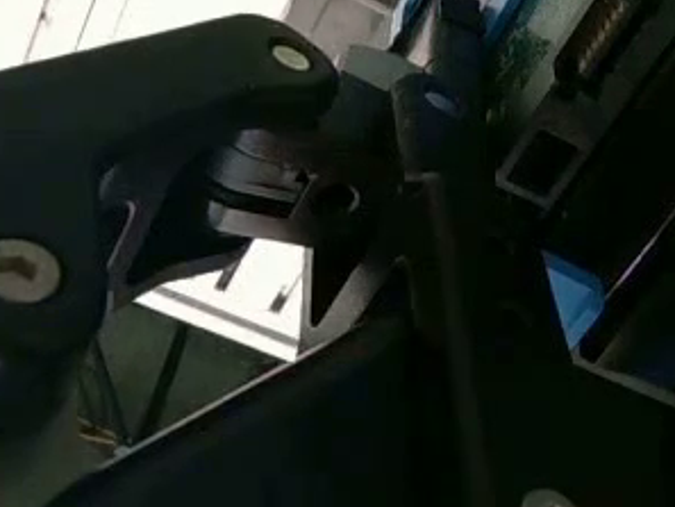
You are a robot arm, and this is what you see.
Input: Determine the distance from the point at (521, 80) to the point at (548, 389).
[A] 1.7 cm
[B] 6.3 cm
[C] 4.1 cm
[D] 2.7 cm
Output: B
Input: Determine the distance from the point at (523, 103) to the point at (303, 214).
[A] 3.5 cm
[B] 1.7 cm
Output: A
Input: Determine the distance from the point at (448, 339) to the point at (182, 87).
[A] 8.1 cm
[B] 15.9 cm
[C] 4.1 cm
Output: C
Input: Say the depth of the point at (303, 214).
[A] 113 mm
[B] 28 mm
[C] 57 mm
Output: A
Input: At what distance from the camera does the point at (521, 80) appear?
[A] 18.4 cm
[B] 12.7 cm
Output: B
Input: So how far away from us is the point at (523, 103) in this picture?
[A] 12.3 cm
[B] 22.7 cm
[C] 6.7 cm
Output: A
